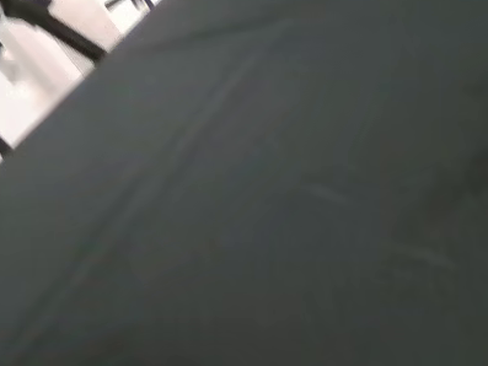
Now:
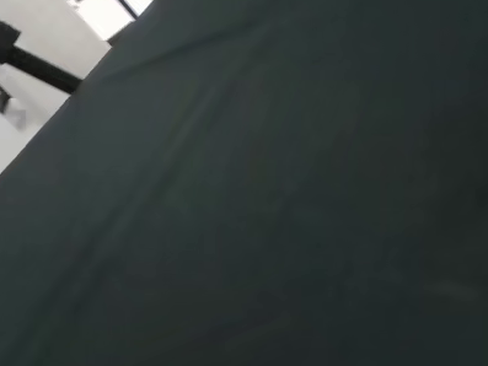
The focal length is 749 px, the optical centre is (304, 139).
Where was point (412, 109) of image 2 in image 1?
[406, 113]
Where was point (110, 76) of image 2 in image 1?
[135, 50]
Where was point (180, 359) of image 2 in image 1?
[206, 293]
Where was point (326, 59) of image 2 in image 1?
[336, 61]
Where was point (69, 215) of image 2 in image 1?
[102, 172]
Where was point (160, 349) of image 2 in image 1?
[189, 285]
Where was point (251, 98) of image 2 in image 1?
[269, 87]
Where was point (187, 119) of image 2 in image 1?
[210, 99]
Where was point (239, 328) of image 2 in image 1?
[256, 273]
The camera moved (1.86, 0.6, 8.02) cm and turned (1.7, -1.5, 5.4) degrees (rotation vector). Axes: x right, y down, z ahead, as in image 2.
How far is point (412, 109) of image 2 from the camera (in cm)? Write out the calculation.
In image 1: (406, 113)
Lens distortion: small
With the camera's turn undone = (406, 113) rotated by (-1.7, 1.5, -5.4) degrees = (424, 125)
Shift in y = 125 − 109 = 16 px
Pixels from centre = 125 − 139 = -14 px
Depth = (focal length × move down − pixels from centre × move ahead) / shift = (749 × 0.6 − (-14) × 8.02) / 16 = (449.4 − (-112.28)) / 16 = 561.68 / 16 = 35.1 cm
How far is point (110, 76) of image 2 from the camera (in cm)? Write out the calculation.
In image 1: (135, 50)
Lens distortion: small
With the camera's turn undone = (135, 50) rotated by (-1.7, 1.5, -5.4) degrees = (149, 88)
Shift in x = 149 − 110 = 39 px
Pixels from centre = 149 − 304 = -155 px
Depth = (focal length × move right − pixels from centre × move ahead) / shift = (749 × 1.86 − (-155) × 8.02) / 39 = (1393.14 − (-1243.1)) / 39 = 2636.24 / 39 = 67.6 cm
